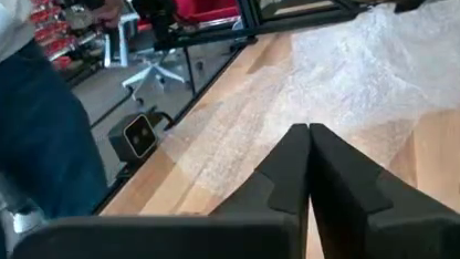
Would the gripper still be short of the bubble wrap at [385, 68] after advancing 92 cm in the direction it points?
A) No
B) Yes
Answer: A
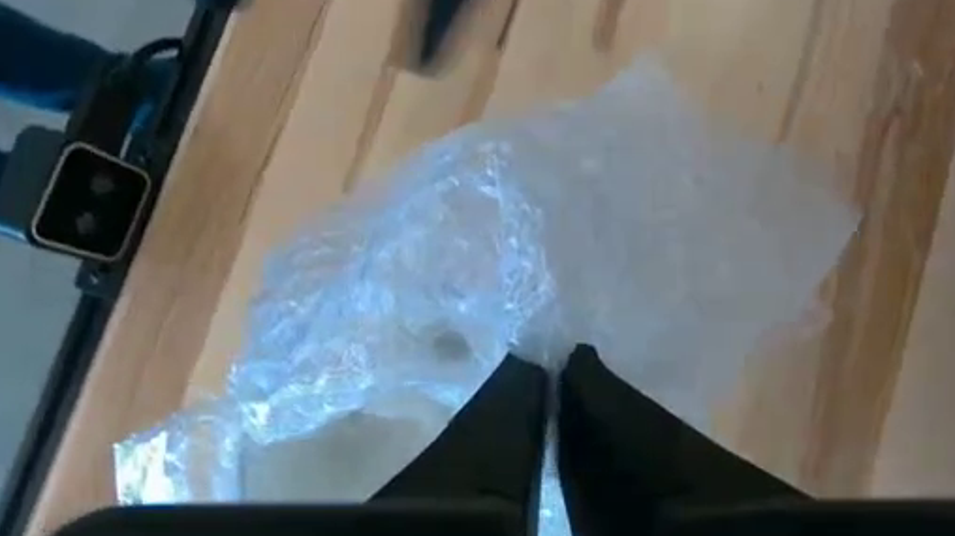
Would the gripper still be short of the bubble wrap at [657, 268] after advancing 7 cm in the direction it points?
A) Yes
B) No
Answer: A
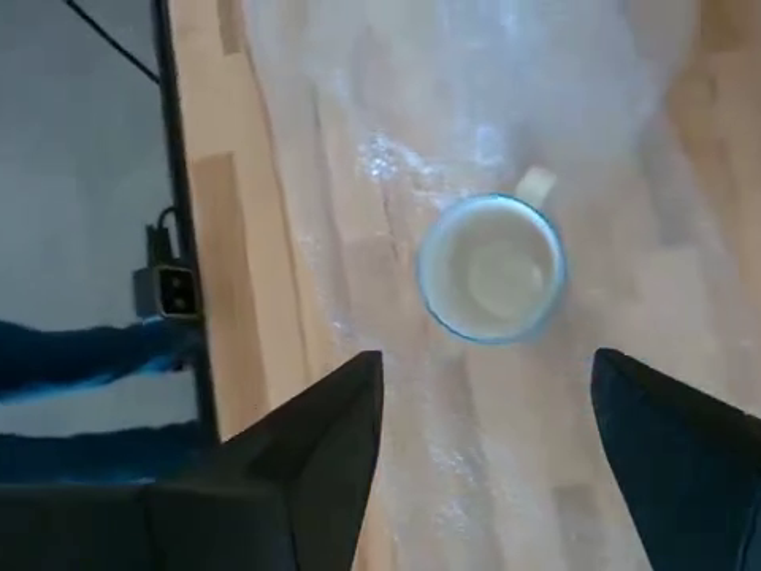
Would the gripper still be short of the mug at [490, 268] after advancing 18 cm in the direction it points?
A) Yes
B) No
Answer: A
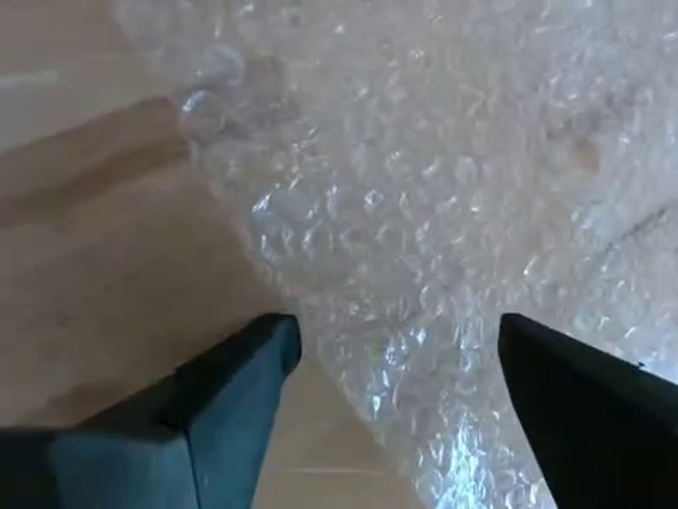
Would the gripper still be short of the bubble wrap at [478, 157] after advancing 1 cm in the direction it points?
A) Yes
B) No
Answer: A
